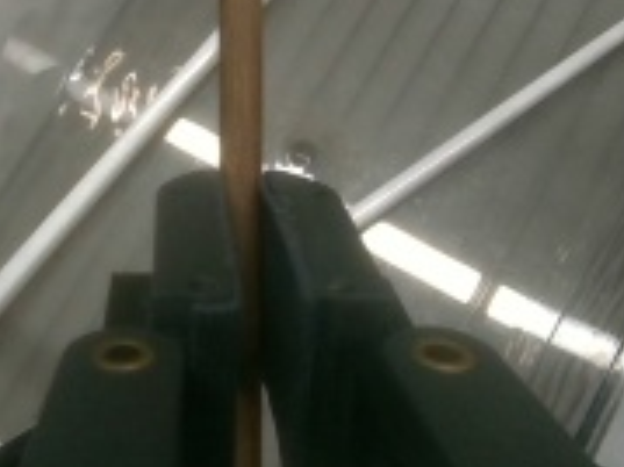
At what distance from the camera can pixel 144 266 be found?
0.20 metres

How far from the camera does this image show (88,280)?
203 millimetres

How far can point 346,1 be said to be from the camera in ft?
0.71

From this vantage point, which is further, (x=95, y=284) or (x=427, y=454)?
(x=95, y=284)

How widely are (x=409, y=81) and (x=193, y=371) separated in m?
0.15

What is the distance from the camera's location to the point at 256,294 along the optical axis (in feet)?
0.30

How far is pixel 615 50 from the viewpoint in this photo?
208mm

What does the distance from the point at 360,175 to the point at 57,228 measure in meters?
0.08

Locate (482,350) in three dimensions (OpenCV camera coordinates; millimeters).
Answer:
(15, 11, 75)

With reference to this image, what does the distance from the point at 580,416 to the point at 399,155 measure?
0.244 feet

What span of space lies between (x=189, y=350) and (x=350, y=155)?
0.458ft

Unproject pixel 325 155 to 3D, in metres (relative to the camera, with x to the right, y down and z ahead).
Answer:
(0.003, -0.021, 0.207)

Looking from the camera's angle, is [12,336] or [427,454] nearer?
[427,454]

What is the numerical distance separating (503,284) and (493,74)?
0.06 metres

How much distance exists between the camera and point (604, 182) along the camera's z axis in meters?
0.20

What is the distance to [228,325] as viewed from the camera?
73mm

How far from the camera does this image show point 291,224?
8.9 centimetres

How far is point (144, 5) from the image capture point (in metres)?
0.22

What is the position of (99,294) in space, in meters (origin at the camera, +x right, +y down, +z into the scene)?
(-0.058, 0.017, 0.201)

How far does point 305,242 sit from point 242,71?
0.02m

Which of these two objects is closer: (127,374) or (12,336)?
(127,374)
